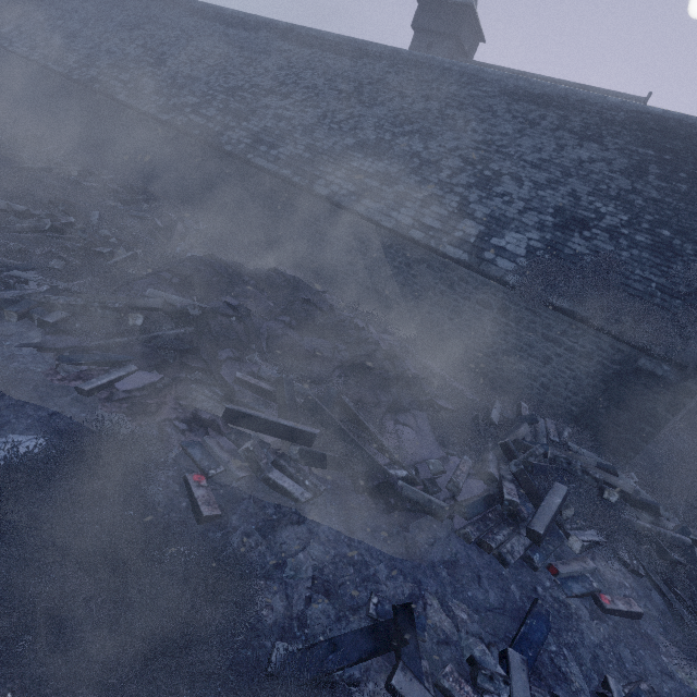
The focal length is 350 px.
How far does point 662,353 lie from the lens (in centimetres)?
754

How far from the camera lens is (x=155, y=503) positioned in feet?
13.0

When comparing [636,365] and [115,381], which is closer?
[115,381]

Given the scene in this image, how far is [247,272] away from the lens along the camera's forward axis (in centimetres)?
944

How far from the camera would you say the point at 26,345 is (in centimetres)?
525

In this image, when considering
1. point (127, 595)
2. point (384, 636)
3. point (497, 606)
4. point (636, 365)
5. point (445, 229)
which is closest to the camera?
point (127, 595)

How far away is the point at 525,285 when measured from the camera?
870 centimetres

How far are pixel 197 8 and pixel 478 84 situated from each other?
18.5 meters

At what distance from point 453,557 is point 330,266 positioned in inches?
379

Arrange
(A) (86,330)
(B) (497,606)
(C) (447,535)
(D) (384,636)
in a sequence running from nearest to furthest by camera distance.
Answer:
(D) (384,636)
(B) (497,606)
(C) (447,535)
(A) (86,330)

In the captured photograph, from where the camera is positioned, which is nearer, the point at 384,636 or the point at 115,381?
the point at 384,636

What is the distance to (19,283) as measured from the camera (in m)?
6.40

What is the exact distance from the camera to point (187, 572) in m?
3.32

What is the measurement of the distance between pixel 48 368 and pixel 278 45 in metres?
20.0

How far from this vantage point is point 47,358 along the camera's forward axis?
17.0 ft

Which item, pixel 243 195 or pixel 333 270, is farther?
pixel 243 195

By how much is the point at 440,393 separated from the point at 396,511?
367cm

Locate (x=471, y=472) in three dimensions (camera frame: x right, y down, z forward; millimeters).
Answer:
(2134, 2153, 6070)

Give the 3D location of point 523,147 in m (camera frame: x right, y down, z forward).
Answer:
(5.76, -6.63, 11.49)

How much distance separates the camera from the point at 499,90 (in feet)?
43.7

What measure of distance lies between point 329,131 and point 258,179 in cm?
324

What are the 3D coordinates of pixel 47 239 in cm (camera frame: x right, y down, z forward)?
(-670, -244, 775)

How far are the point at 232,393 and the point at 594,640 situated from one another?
581 centimetres
